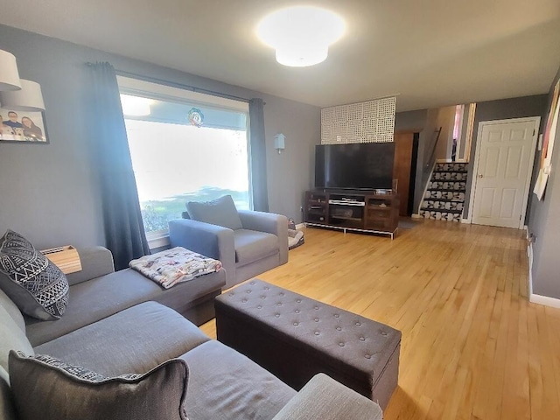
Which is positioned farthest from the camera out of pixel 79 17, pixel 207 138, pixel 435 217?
pixel 435 217

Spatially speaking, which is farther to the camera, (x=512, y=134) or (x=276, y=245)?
(x=512, y=134)

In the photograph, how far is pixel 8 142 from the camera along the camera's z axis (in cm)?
206

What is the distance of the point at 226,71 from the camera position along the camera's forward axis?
306cm

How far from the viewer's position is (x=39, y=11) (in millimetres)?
1835

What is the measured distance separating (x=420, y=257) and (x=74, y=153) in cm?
396

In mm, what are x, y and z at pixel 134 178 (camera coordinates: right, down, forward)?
(-1437, -315, 2627)

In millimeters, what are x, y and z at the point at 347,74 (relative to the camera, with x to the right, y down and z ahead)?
(818, -1631, 3213)

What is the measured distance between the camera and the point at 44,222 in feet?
7.43

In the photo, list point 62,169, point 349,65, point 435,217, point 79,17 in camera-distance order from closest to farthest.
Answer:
point 79,17, point 62,169, point 349,65, point 435,217

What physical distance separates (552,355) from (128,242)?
3.42 metres

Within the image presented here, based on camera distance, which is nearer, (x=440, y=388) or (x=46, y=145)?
(x=440, y=388)

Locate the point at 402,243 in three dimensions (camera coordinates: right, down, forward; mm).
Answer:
(1864, 511, 4039)

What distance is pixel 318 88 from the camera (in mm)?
3830

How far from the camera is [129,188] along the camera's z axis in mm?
2596

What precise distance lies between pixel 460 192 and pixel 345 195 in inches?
117

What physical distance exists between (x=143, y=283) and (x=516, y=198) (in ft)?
19.8

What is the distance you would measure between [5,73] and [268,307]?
1.93m

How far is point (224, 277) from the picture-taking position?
219 cm

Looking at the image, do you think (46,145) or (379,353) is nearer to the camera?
(379,353)

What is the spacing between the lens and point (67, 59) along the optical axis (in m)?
2.29

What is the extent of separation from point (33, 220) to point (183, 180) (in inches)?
57.7

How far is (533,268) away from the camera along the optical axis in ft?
8.59
